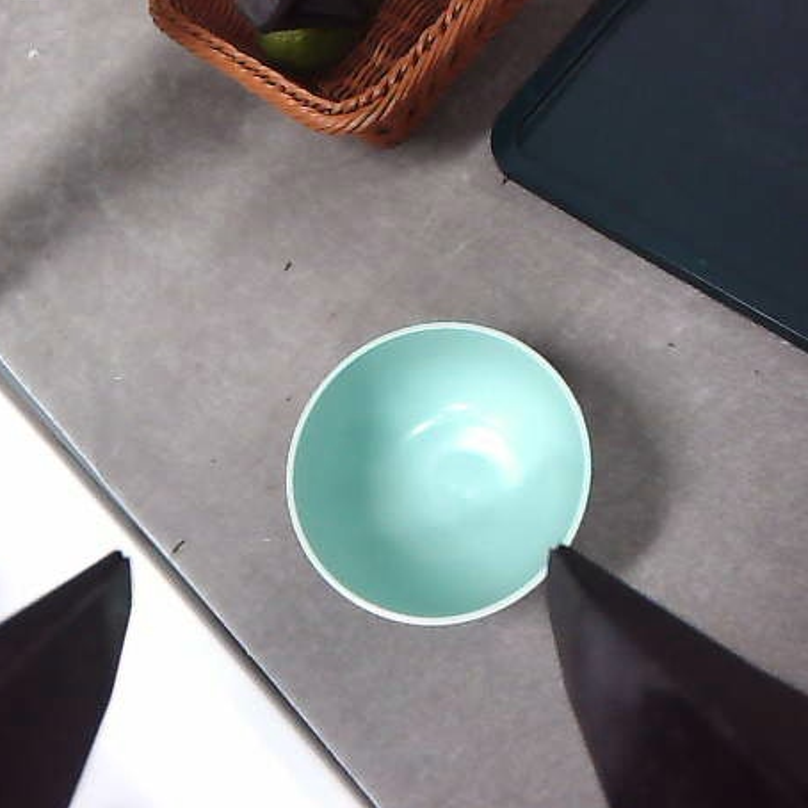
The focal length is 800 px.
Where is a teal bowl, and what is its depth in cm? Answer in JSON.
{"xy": [440, 463], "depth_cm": 36.4}
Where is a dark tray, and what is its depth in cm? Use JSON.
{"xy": [709, 118], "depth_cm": 37.7}
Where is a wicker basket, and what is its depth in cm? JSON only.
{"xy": [365, 100], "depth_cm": 37.7}
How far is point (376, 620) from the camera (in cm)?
35.4
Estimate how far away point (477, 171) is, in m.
0.414
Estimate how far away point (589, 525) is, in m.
0.336
